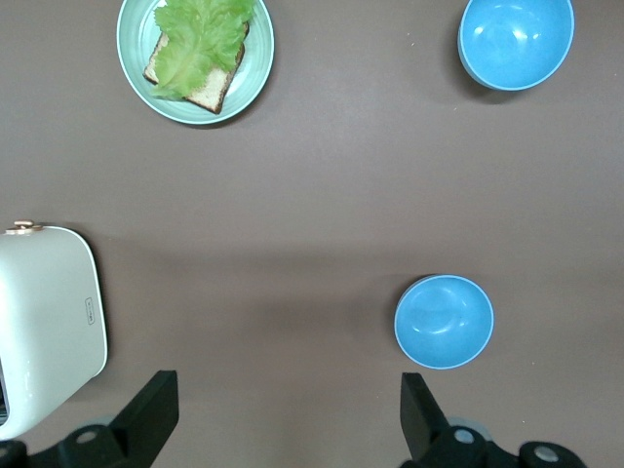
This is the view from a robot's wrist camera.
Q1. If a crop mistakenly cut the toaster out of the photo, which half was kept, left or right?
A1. Right.

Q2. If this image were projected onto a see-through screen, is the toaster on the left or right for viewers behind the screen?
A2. Right.

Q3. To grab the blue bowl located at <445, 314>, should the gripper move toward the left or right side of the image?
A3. Right.

